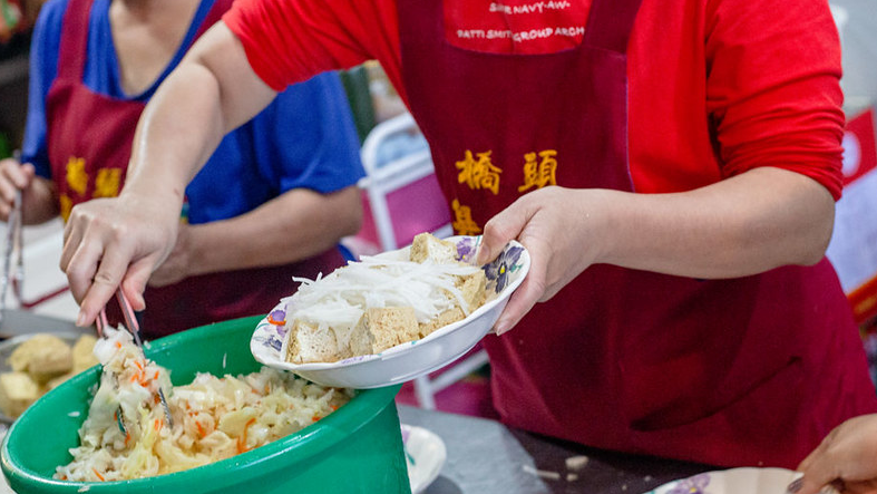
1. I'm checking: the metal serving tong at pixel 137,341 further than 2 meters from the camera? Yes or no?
No
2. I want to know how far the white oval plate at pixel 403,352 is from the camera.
Approximately 1.09 meters
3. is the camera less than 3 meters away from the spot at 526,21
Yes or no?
Yes
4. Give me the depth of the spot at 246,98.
Approximately 1.69 meters
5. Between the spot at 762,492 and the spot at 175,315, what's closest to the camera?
The spot at 762,492
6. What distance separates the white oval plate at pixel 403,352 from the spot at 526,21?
Approximately 0.49 meters
